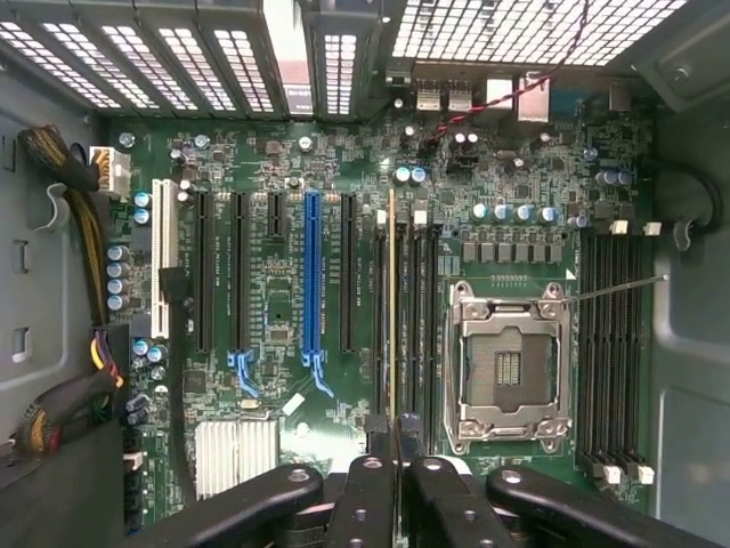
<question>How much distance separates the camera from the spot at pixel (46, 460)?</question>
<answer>17.5 cm</answer>
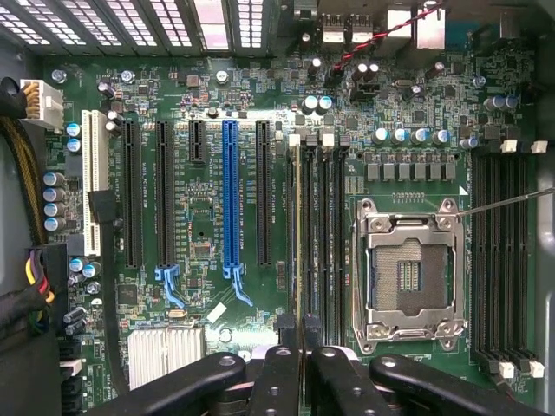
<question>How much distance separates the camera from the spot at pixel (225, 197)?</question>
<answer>21.0 cm</answer>
